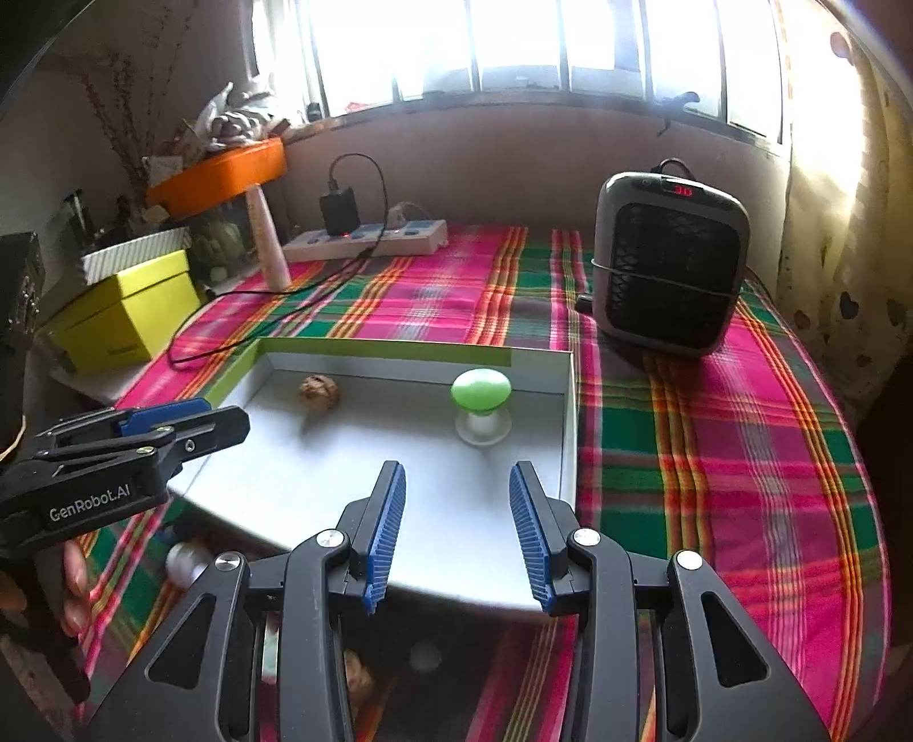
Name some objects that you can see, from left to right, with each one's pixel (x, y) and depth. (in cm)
orange plastic container: [215, 180]; 38.2 cm
white shallow box: [295, 472]; 19.7 cm
black power adapter: [338, 208]; 43.8 cm
white power strip: [422, 237]; 41.2 cm
black portable heater: [669, 259]; 19.3 cm

